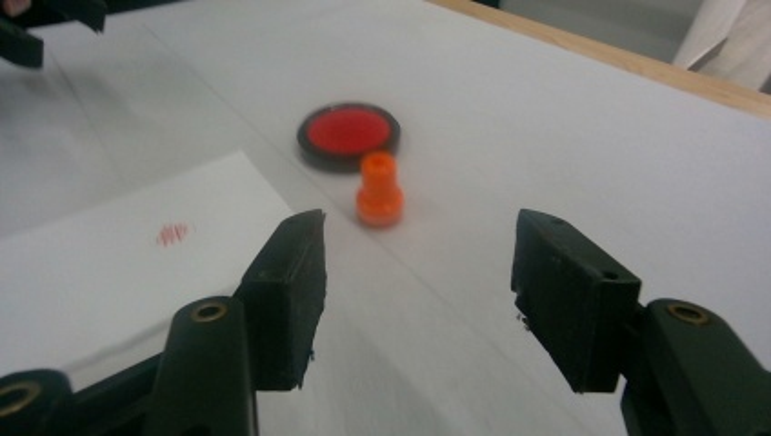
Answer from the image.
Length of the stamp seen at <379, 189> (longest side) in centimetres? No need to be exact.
Maybe 4cm.
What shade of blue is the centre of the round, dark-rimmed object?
It is red, not blue.
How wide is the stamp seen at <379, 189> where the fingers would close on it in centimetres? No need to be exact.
It measures about 2cm.
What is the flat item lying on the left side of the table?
A sheet of white paper.
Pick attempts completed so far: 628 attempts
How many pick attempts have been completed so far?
628 attempts.
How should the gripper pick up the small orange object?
Close the jaws gently around its sides and lift it straight up.
